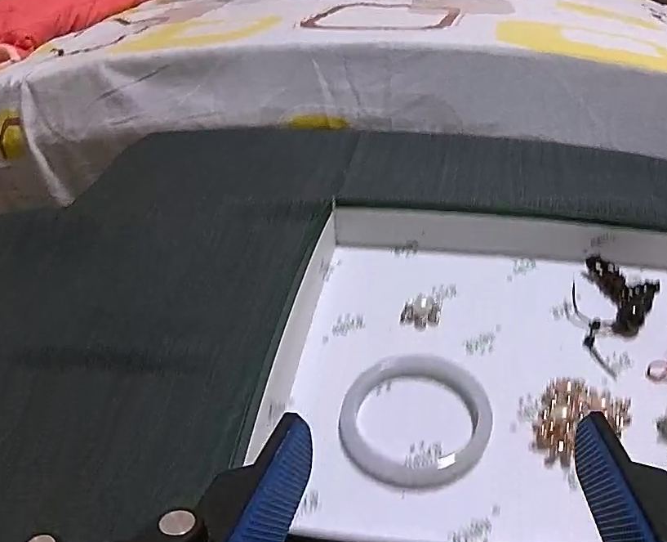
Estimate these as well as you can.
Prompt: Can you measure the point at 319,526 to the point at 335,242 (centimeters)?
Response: 18.6

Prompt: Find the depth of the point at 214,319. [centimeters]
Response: 29.2

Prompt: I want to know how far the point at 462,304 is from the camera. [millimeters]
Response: 282

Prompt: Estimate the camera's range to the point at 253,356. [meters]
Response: 0.267

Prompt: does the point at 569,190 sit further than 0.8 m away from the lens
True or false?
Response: False

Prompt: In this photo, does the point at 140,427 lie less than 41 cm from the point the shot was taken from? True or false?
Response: True

